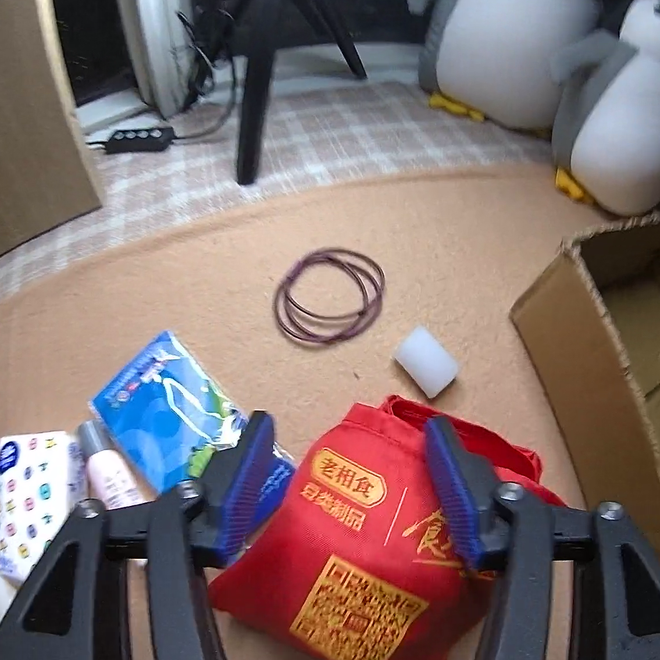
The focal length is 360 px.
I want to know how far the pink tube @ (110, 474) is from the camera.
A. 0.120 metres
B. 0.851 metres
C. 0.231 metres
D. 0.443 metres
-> A
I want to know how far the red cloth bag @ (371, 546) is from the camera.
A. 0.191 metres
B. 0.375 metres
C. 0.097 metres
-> C
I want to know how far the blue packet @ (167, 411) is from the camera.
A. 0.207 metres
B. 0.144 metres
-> B
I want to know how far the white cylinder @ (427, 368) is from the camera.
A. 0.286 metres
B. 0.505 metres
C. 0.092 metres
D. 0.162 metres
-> D
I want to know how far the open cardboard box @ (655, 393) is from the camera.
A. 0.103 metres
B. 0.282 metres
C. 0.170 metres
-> C
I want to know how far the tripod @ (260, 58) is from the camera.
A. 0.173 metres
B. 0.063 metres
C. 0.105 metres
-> A
